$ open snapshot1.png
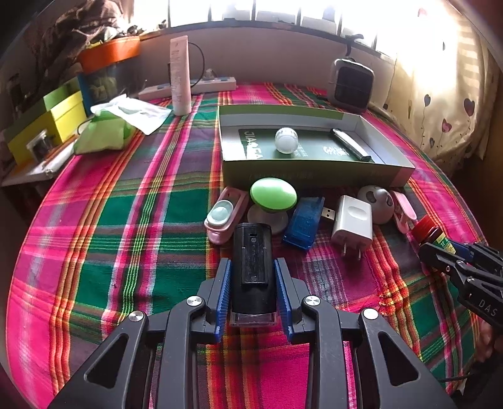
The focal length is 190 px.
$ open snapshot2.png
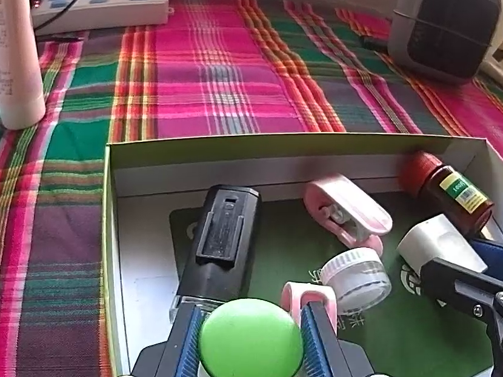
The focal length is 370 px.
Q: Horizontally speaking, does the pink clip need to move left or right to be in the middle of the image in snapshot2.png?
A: left
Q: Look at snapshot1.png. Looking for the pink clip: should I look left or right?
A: right
